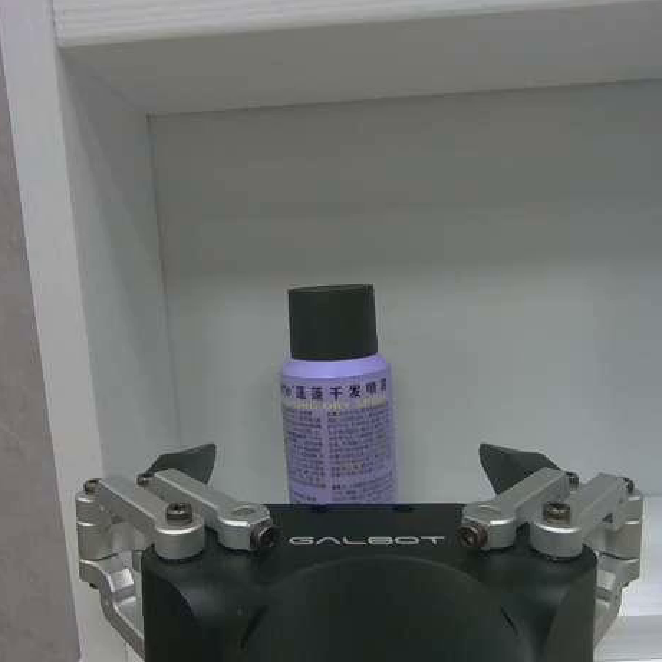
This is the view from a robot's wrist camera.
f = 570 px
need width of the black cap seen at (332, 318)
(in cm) 3.2 cm
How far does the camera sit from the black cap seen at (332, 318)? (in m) 0.208 m
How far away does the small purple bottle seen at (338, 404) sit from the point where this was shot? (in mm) 206 mm
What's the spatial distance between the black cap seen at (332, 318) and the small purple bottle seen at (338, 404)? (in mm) 32 mm
